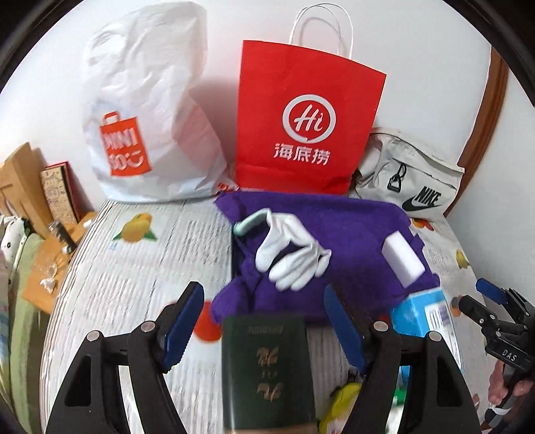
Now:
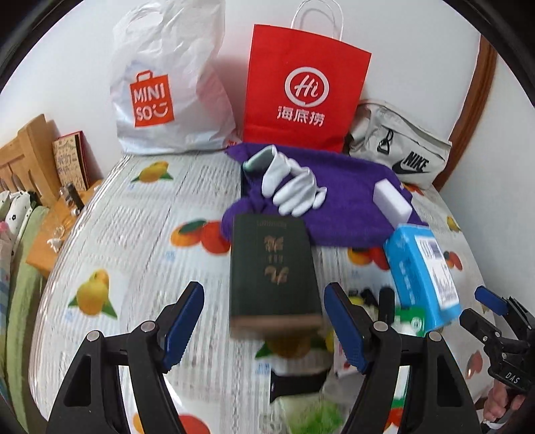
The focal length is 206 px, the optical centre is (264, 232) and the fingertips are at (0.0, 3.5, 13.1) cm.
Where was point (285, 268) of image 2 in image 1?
[279, 383]
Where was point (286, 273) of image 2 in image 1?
[280, 389]
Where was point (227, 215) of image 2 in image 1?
[216, 303]
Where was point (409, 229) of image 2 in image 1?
[419, 299]
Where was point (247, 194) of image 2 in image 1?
[239, 271]
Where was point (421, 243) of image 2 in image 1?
[430, 314]
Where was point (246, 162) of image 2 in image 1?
[237, 224]
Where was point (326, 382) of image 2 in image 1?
out of view
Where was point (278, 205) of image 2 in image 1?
[274, 281]
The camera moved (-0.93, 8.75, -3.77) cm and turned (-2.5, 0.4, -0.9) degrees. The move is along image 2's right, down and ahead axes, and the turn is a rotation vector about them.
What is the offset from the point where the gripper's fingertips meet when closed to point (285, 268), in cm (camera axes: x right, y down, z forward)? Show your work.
In image 1: (279, 383)
Lens distortion: too large to triangulate
Depth by eye ≈ 18.0 cm
Right of the camera = (x - centre x) × depth / focal length = (285 - 264) × 18.0 / 206 = 1.8 cm
Down from the camera = (y - centre y) × depth / focal length = (268 - 232) × 18.0 / 206 = 3.1 cm
Offset = (right, down, depth) - fingertips = (1.8, 3.1, 18.0) - (0.0, 3.5, 13.1) = (1.8, -0.4, 4.9) cm
Would the fingertips close on that exact spot? no
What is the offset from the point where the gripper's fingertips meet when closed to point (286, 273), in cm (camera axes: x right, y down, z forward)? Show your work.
In image 1: (280, 389)
Lens distortion: too large to triangulate
Depth by eye ≈ 17.6 cm
Right of the camera ≈ 1.9 cm
Down from the camera ≈ 3.7 cm
Offset = (right, down, depth) - fingertips = (1.9, 3.7, 17.6) - (0.0, 3.5, 13.1) = (1.9, 0.2, 4.5) cm
Would the fingertips close on that exact spot? no
